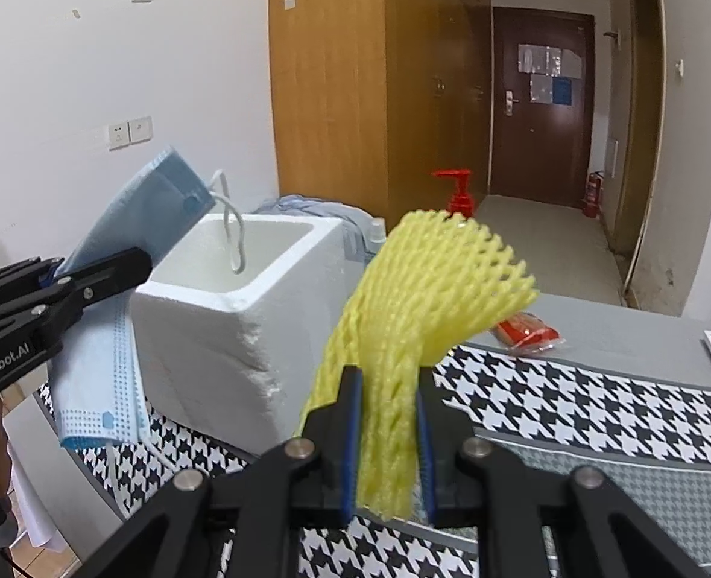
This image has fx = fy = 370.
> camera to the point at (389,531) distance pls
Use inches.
I'd estimate 9.3 inches.
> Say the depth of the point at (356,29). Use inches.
Depth: 48.2 inches.
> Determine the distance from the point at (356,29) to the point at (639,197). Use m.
Just about 2.223 meters.
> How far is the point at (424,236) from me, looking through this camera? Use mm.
141 millimeters from the camera.
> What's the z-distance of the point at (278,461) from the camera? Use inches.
Roughly 2.9 inches from the viewpoint.
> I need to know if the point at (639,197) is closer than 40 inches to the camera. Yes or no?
No.
